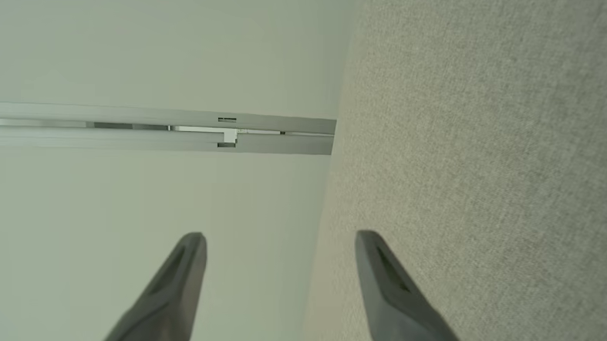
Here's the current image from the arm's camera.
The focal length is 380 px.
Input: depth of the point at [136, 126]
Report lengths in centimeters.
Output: roughly 62.9 centimeters
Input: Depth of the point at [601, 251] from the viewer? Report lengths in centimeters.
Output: roughly 12.4 centimeters
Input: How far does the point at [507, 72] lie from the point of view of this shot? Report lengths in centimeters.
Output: roughly 16.4 centimeters
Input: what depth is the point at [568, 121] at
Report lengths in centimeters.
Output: roughly 13.8 centimeters
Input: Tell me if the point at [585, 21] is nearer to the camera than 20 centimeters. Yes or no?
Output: yes
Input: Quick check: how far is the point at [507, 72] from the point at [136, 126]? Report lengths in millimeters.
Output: roughly 592 millimeters
